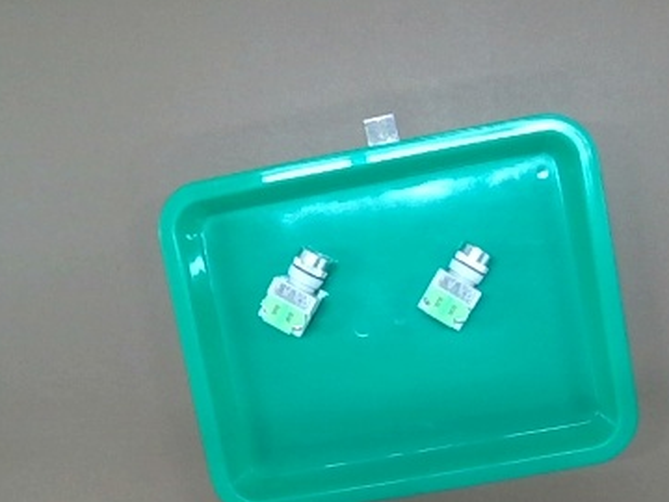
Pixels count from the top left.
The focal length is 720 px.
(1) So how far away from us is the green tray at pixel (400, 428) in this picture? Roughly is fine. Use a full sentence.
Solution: The distance from the camera to the green tray at pixel (400, 428) is 57cm.
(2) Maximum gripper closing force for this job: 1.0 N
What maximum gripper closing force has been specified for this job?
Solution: 1.0 N
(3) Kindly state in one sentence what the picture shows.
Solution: The picture shows a green plastic tray holding two small switch-like components on a plain surface.
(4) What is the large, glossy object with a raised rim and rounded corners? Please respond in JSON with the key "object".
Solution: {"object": "tray"}
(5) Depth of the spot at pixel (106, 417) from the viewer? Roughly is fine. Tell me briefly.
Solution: The scene depth at the spot at pixel (106, 417) is 60cm.
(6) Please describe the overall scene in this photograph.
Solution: A shallow container with rounded corners rests on a plain, brownish-grey surface. Two similar small components, each with a pale body and a metallic cylindrical end, lie apart from each other inside it. A small silvery piece is visible just beyond the far edge of the container.
